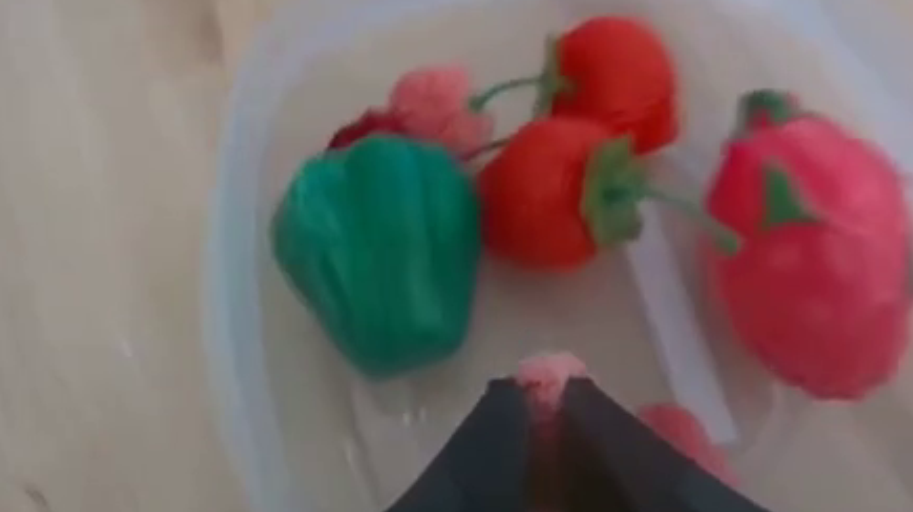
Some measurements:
Query: Could a parallel gripper set to 10 cm close around the green pepper? Reply YES or NO.
Result: YES
Query: Give an estimate of the distance between the large red strawberry @ x=817, y=282 and the green pepper @ x=374, y=221.
Result: 9.7 cm
